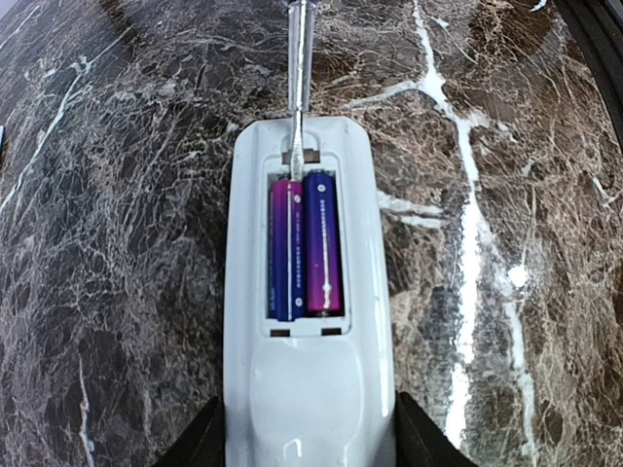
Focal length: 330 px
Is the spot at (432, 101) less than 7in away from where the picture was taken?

yes

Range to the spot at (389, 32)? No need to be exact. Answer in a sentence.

In camera coordinates, the spot at (389, 32) has a depth of 15cm.

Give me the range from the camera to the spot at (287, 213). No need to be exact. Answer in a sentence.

The range from the camera to the spot at (287, 213) is 10cm.

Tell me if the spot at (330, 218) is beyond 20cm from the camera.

no

